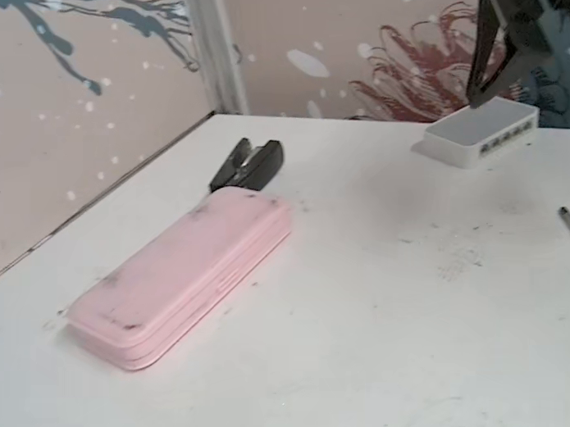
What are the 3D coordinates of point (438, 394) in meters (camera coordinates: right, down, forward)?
(0.094, 0.104, 0.328)

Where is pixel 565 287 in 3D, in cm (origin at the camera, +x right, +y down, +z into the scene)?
(19.7, 5.0, 38.3)

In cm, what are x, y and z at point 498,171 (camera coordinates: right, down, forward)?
(20.3, -3.5, 52.9)

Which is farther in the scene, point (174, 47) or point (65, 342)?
point (174, 47)

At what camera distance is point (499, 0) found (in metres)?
0.322

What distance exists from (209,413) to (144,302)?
10.5cm

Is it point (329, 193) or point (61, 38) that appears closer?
point (329, 193)

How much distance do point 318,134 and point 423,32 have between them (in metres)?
0.166

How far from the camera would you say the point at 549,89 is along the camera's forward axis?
0.639m

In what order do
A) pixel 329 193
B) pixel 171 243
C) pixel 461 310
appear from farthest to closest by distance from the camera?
pixel 329 193
pixel 171 243
pixel 461 310

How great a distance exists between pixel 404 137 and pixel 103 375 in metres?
0.402

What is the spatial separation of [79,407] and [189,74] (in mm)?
544

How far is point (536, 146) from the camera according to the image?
0.557 m

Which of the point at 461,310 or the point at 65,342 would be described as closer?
the point at 461,310

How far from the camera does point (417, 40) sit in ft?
2.258

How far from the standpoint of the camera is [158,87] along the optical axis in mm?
781

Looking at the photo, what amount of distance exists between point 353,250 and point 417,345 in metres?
0.122

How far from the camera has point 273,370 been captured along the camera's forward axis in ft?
1.219

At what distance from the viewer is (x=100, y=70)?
27.68 inches

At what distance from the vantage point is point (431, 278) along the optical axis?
0.420 metres

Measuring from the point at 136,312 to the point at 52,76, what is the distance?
1.186 ft

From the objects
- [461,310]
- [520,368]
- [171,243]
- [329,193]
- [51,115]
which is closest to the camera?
[520,368]

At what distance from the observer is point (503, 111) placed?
22.95 inches
